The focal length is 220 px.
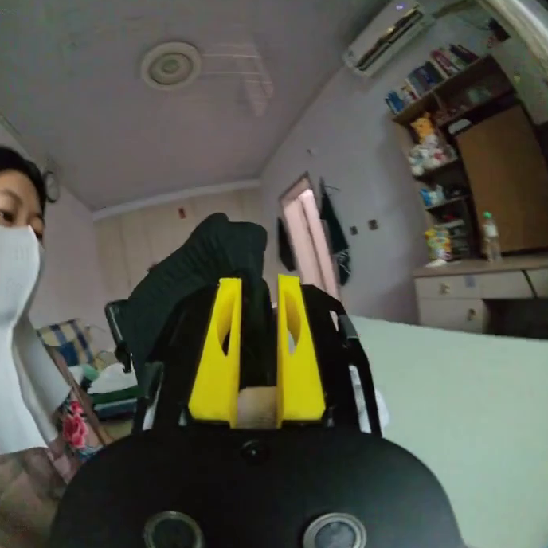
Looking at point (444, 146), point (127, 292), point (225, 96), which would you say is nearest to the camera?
point (444, 146)

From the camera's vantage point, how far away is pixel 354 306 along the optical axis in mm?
2785

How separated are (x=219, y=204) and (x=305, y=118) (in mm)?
2179

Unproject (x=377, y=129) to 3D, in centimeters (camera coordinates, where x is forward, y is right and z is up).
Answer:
(181.5, 104.2, 141.5)

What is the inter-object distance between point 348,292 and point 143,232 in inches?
136.28

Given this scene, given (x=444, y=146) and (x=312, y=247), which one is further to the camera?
(x=312, y=247)

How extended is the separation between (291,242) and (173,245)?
6.791 ft

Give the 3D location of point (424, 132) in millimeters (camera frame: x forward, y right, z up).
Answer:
(1321, 1188, 1094)

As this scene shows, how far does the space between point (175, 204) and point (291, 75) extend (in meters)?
2.880

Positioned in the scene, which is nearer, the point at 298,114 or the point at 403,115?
the point at 403,115

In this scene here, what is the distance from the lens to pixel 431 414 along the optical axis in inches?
11.14

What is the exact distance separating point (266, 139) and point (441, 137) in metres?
2.567

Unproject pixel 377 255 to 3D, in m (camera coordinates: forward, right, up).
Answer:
(2.291, 1.121, 0.203)

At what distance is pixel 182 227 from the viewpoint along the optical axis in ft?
12.355

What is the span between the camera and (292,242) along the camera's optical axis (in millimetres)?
3694

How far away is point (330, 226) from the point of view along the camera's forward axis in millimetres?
2775

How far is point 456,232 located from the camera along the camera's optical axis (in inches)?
52.70

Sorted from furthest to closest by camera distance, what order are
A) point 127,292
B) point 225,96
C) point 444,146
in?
point 127,292 → point 225,96 → point 444,146

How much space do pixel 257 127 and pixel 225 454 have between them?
341.0 cm

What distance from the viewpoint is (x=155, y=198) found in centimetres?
360.4

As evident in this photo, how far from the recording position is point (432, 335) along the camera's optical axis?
53.6 centimetres

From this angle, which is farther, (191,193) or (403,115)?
(191,193)

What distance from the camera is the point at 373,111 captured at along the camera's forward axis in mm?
1778
